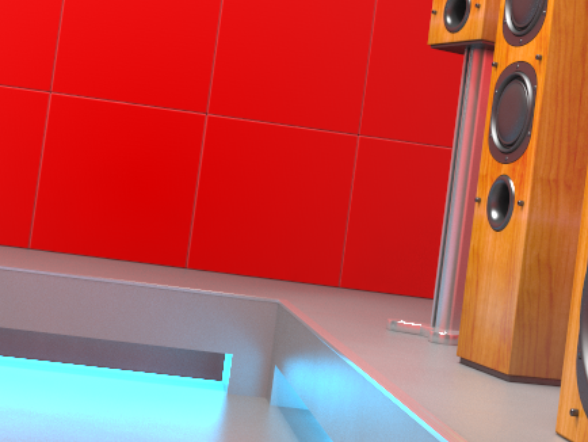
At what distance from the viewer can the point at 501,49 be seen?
2179 mm

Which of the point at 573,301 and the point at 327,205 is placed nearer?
the point at 573,301

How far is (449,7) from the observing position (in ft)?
8.64

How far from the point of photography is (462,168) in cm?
261

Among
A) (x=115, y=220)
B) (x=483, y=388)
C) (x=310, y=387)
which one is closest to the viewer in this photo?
(x=483, y=388)

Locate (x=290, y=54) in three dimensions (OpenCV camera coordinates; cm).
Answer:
(-1, -54, 387)

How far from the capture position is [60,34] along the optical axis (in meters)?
3.78

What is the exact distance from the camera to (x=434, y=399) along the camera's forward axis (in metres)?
1.71

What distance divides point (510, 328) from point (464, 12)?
0.89 metres

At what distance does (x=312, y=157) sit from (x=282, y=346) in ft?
3.67

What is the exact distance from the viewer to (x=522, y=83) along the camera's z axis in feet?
6.85

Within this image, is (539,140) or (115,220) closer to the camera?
(539,140)

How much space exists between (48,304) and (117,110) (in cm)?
97

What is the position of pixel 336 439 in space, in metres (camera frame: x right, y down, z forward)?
(0.07, 0.37, 2.07)

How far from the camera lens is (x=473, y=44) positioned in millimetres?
2551

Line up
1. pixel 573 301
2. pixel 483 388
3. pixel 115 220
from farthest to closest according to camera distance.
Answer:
pixel 115 220 > pixel 483 388 > pixel 573 301

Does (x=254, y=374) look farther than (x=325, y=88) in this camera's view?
No

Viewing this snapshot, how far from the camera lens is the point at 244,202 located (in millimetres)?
3871

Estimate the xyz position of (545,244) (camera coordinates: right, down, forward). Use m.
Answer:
(0.42, 0.04, 2.03)

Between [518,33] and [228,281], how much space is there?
5.33ft

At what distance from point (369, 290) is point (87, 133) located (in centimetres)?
104

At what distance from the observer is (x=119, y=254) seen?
3826mm

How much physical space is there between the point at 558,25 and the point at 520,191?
0.29 metres
